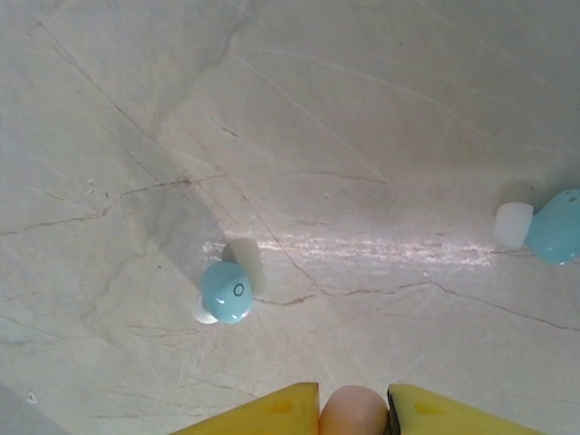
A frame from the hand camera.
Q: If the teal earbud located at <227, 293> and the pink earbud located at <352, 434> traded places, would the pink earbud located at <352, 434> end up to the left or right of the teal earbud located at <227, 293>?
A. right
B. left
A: B.
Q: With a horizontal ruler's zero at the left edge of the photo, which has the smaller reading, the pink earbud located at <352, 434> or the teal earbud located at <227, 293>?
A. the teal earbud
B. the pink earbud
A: A.
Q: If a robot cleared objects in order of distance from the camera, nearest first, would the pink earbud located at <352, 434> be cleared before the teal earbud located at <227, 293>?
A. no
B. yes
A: B.
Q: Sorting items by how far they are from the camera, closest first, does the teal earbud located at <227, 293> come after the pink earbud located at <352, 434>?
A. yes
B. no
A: A.
